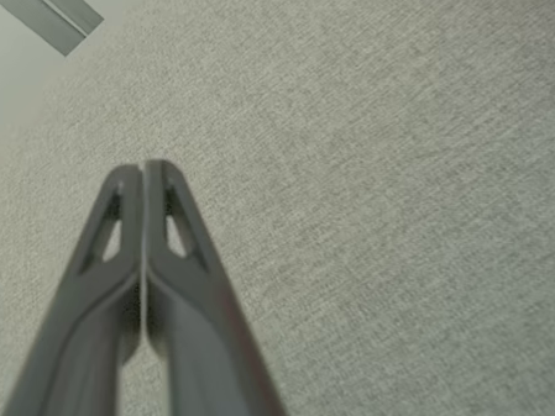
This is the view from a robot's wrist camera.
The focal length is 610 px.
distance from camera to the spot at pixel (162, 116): 12 in
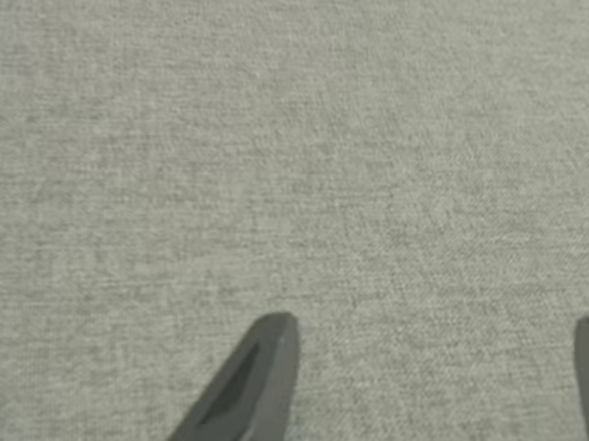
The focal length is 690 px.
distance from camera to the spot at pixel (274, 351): 4 in
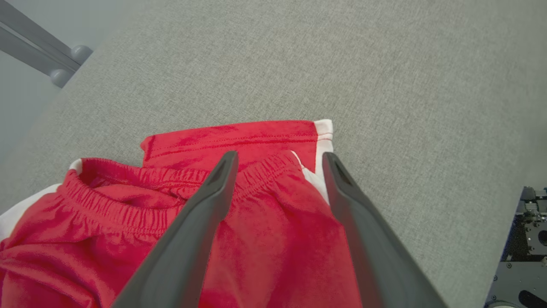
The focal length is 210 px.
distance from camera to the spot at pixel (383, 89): 7 in
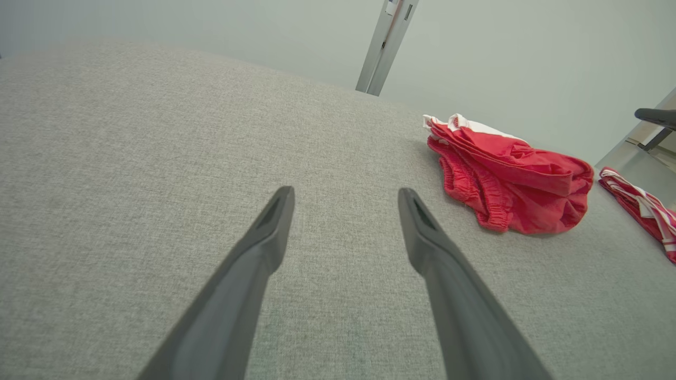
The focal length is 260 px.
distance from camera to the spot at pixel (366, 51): 27 in
